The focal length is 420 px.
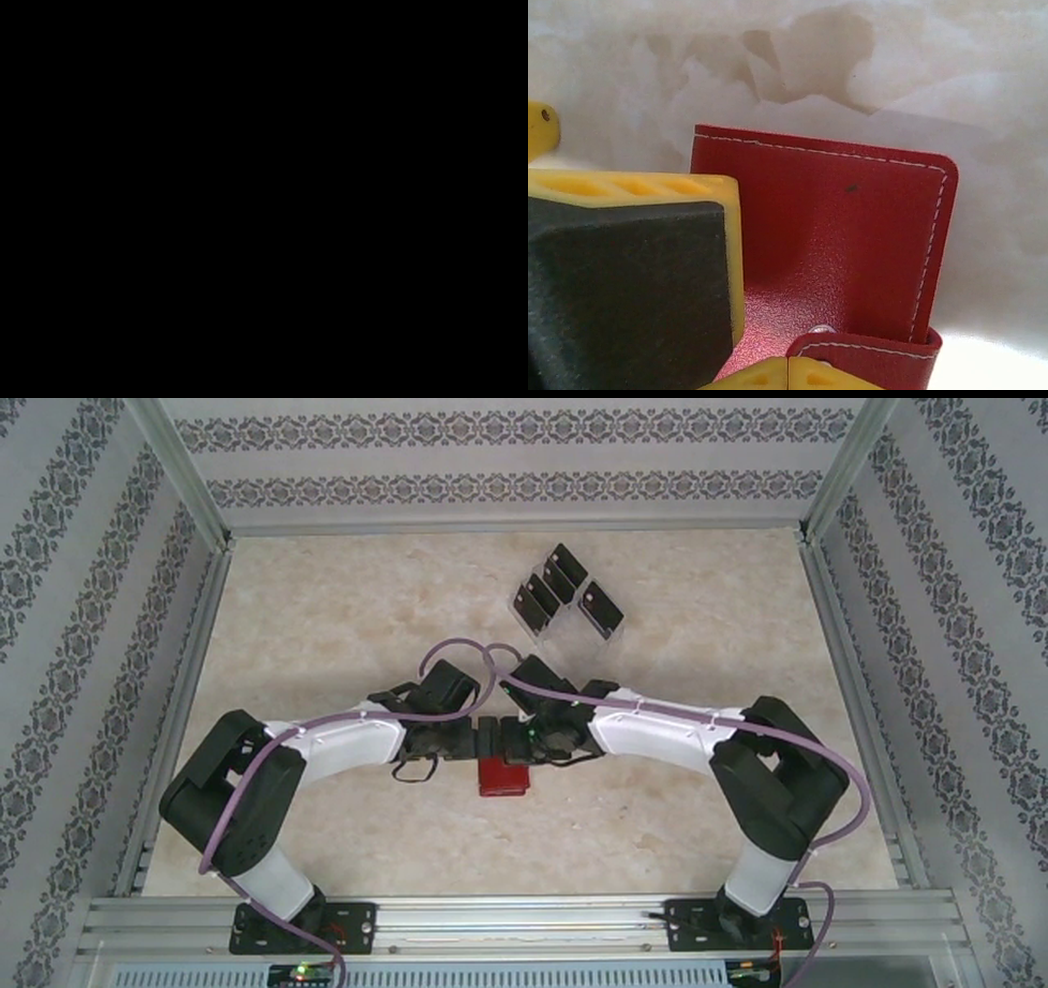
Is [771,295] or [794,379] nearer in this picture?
[794,379]

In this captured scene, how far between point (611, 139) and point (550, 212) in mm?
105

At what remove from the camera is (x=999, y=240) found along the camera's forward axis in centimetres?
10.9

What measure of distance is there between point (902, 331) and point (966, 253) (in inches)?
1.14

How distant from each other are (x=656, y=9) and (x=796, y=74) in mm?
55

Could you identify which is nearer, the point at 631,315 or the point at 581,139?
the point at 631,315

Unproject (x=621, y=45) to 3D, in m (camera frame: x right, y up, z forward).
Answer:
(-0.058, 0.052, 0.148)

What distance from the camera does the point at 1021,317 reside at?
10.8 centimetres

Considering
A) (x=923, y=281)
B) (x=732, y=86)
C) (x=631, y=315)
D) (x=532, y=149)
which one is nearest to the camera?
(x=631, y=315)

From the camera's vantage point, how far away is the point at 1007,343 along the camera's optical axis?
0.362 ft

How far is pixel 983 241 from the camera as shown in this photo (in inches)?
4.34

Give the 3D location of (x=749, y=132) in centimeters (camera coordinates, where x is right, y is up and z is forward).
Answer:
(-1.0, 1.6, 11.1)

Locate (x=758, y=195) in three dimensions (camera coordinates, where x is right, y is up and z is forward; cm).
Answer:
(-0.8, 0.0, 11.0)

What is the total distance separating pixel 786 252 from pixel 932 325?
4.8cm

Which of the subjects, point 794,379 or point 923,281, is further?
point 923,281

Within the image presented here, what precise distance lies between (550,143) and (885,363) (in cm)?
14.5

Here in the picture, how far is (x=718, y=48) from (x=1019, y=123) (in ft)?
0.29

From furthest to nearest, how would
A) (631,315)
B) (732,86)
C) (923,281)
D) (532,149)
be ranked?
(532,149)
(732,86)
(923,281)
(631,315)

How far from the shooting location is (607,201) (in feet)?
0.23

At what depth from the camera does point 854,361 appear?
0.10 metres

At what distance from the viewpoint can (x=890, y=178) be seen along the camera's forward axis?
9.8 centimetres

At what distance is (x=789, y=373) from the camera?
7.9 centimetres

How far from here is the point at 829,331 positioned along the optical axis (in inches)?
4.21
